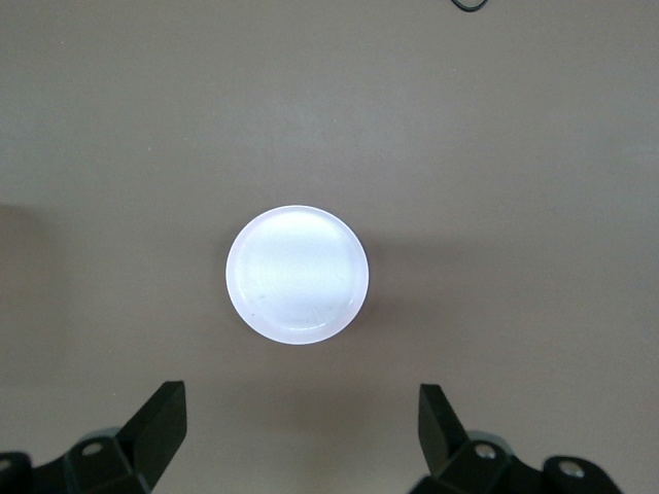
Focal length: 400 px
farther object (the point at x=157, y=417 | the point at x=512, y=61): the point at x=512, y=61
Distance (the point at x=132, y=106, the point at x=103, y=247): 0.19 m
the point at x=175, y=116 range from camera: 0.51 m
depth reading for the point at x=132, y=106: 0.50 m
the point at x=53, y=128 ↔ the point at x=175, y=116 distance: 0.16 m
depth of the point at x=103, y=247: 0.53 m
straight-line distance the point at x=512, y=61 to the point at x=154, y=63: 0.45 m
